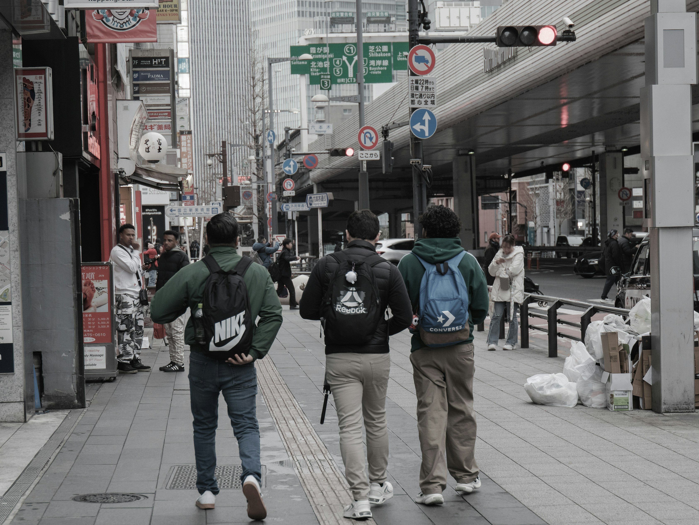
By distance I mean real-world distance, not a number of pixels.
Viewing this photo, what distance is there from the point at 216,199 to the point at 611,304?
4766 cm

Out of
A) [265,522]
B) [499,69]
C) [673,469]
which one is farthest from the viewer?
[499,69]

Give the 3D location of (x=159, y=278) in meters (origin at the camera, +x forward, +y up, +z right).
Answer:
(12.18, -0.21, -2.54)

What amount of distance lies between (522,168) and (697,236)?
144 feet

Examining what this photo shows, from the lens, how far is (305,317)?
5498mm

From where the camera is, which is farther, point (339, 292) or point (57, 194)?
point (57, 194)

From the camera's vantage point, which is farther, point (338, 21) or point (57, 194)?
point (338, 21)

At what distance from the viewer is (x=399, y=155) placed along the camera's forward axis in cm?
4007

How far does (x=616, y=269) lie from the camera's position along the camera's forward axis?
20.8 metres

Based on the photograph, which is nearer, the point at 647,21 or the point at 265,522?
the point at 265,522

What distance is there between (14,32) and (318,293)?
14.5ft

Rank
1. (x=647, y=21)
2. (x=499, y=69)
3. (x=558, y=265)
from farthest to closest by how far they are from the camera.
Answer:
(x=558, y=265)
(x=499, y=69)
(x=647, y=21)

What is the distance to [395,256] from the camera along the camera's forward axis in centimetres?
3885

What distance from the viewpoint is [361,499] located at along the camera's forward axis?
5187 mm

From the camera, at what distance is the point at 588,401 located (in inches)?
349

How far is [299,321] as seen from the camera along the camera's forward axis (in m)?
19.9

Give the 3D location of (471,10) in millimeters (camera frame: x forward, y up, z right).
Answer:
(78370, 21803, 10575)

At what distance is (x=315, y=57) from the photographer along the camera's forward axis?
26716 millimetres

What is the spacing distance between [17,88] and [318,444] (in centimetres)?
417

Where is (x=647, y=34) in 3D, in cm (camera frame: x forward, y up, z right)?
(864, 217, 285)

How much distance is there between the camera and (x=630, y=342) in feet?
28.5

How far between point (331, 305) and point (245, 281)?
52 cm

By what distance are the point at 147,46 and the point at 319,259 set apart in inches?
1191
